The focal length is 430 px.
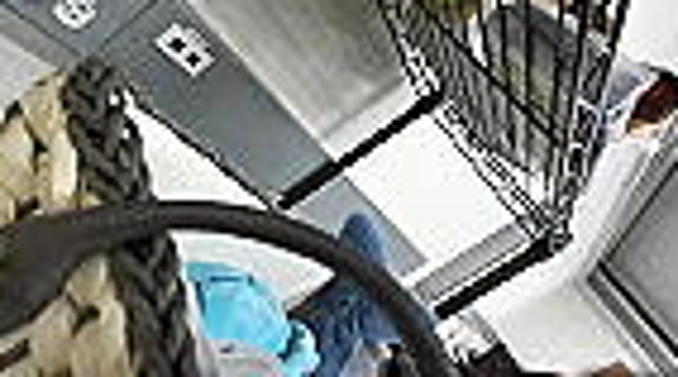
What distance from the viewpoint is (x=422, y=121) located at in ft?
2.97

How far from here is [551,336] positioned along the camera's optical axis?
150.89 inches

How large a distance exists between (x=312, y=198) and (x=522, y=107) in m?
0.53

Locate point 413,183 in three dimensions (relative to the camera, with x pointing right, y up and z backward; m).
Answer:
(0.189, 0.012, -1.094)

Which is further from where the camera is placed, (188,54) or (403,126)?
(403,126)

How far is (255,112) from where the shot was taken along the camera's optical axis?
0.63 meters

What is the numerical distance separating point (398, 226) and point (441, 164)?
26.4cm

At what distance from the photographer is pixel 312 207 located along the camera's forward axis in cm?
88.8

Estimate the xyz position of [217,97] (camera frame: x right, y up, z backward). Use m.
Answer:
(-0.164, 0.122, -0.578)

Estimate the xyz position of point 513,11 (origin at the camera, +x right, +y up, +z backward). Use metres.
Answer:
(0.132, 0.134, -0.325)

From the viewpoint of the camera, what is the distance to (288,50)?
2.070ft

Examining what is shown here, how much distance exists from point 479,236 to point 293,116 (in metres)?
1.21

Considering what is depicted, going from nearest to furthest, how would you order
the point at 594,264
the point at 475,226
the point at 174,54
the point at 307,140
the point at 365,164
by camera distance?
the point at 174,54, the point at 307,140, the point at 365,164, the point at 475,226, the point at 594,264

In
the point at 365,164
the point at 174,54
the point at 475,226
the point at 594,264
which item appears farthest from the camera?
the point at 594,264

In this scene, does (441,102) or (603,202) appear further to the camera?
(603,202)

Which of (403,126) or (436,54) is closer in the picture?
(436,54)

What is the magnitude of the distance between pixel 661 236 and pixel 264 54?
3.38 meters

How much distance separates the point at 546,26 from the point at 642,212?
10.834 feet

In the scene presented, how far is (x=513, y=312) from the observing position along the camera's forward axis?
3.93 meters

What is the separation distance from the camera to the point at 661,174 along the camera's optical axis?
7.787 ft

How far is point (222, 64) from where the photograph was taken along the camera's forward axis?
0.54 m

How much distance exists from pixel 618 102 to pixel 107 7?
461 mm

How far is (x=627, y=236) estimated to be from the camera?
340.6 centimetres
